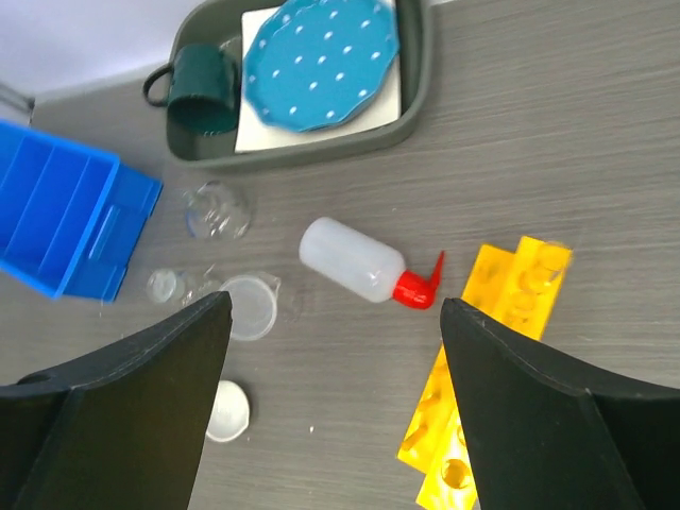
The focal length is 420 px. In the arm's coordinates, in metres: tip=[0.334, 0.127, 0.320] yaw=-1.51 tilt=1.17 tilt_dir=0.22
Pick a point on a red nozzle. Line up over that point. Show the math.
Red nozzle: pixel (414, 291)
Spot straight below the gripper: (442, 347)
Offset right in the picture: about -0.018 m
Offset up in the picture: about 0.051 m
Picture right, in the arm's axes = (cos(yaw), sin(yaw)) = (cos(-1.51), sin(-1.51)) = (0.061, -0.998)
Picture up, in the arm's axes = (-sin(yaw), cos(yaw)) = (0.998, 0.061)
Move = offset right * picture right + offset up * picture up = -0.018 * (0.061, -0.998) + 0.051 * (0.998, 0.061) = (0.050, 0.021) m
New position = tip + move = (0.334, 0.127) + (0.050, 0.021) = (0.384, 0.148) m
Length of the move = sqrt(0.050^2 + 0.021^2) = 0.054 m
Lined up before moving (within 0.02 m)? 0.054 >= 0.02, so no
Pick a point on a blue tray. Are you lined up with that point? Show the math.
Blue tray: pixel (317, 63)
Spot straight below the gripper: (442, 347)
Offset right in the picture: about -0.118 m
Offset up in the picture: about 0.329 m
Picture right, in the arm's axes = (cos(yaw), sin(yaw)) = (cos(-1.51), sin(-1.51)) = (0.061, -0.998)
Picture up, in the arm's axes = (-sin(yaw), cos(yaw)) = (0.998, 0.061)
Move = offset right * picture right + offset up * picture up = -0.118 * (0.061, -0.998) + 0.329 * (0.998, 0.061) = (0.321, 0.138) m
New position = tip + move = (0.334, 0.127) + (0.321, 0.138) = (0.655, 0.265) m
Length of the move = sqrt(0.321^2 + 0.138^2) = 0.349 m
Lined up (within 0.02 m)? 0.349 >= 0.02, so no
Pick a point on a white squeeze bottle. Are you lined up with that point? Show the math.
White squeeze bottle: pixel (359, 262)
Spot straight below the gripper: (442, 347)
Offset right in the picture: about -0.071 m
Offset up in the picture: about 0.082 m
Picture right, in the arm's axes = (cos(yaw), sin(yaw)) = (cos(-1.51), sin(-1.51)) = (0.061, -0.998)
Picture up, in the arm's axes = (-sin(yaw), cos(yaw)) = (0.998, 0.061)
Move = offset right * picture right + offset up * picture up = -0.071 * (0.061, -0.998) + 0.082 * (0.998, 0.061) = (0.078, 0.076) m
New position = tip + move = (0.334, 0.127) + (0.078, 0.076) = (0.412, 0.203) m
Length of the move = sqrt(0.078^2 + 0.076^2) = 0.109 m
Lined up (within 0.02 m)? 0.109 >= 0.02, so no
